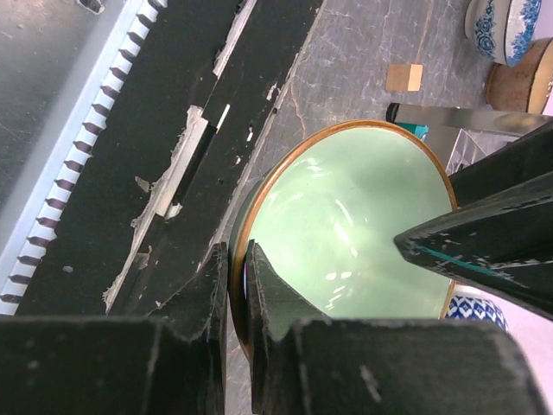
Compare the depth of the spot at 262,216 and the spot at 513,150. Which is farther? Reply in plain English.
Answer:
The spot at 513,150 is deeper.
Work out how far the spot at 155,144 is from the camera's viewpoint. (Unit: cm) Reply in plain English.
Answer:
Depth: 21.5 cm.
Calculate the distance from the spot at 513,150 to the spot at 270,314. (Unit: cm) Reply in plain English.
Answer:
~18.1 cm
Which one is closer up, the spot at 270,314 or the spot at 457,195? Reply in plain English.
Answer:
It looks like the spot at 270,314 is nearer.
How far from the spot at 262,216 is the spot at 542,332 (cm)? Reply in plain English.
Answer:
It's about 81.1 cm.
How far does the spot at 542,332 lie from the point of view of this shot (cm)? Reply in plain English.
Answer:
I'd estimate 75.2 cm.
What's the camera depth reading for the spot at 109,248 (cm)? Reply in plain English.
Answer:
21.1 cm.
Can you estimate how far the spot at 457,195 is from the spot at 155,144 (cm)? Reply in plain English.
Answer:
It comes to 17.7 cm.
